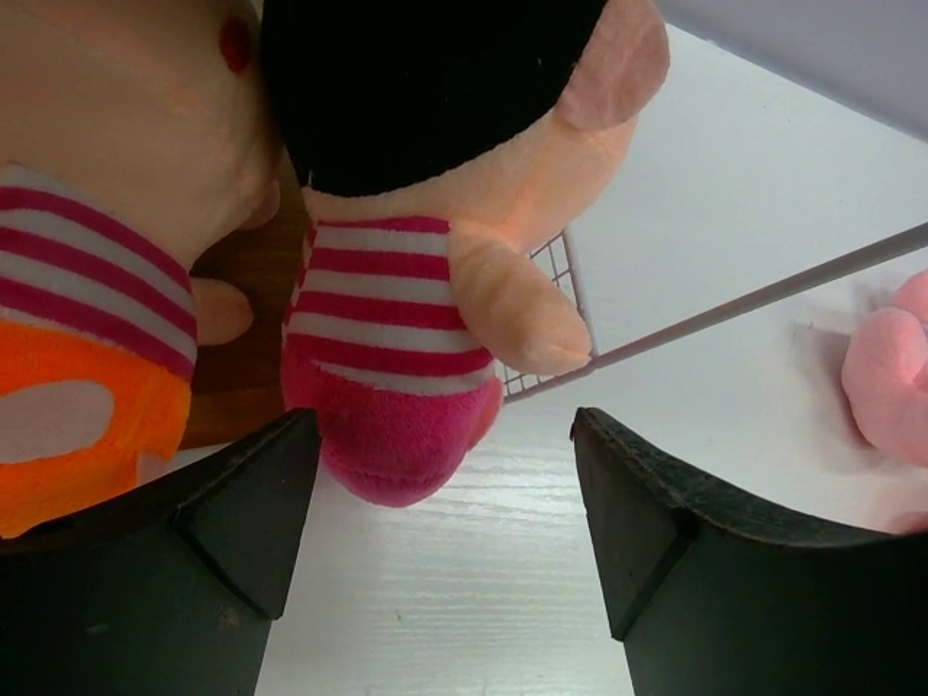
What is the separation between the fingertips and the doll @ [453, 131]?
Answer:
0.071 metres
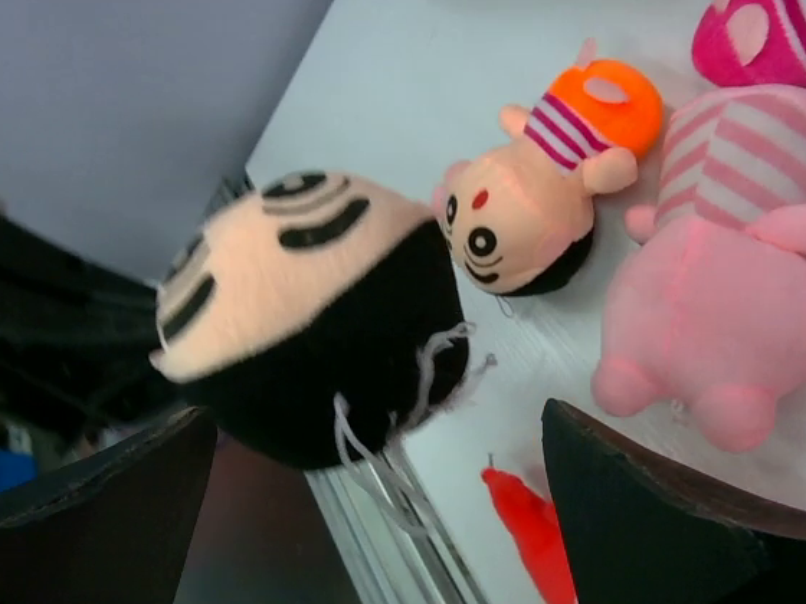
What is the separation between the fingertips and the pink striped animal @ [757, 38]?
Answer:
0.297 metres
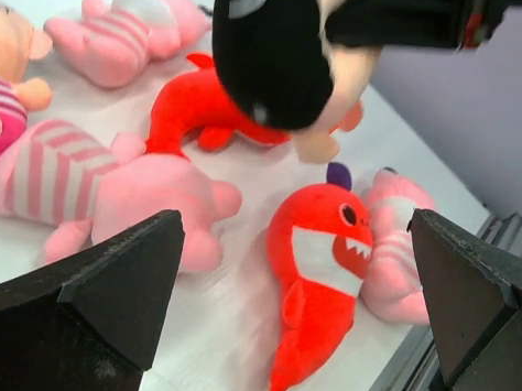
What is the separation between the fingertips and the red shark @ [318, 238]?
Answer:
0.254 metres
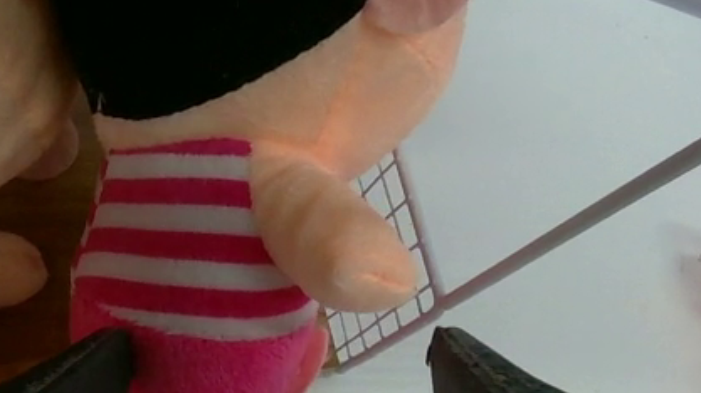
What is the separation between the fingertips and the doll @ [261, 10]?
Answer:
0.071 metres
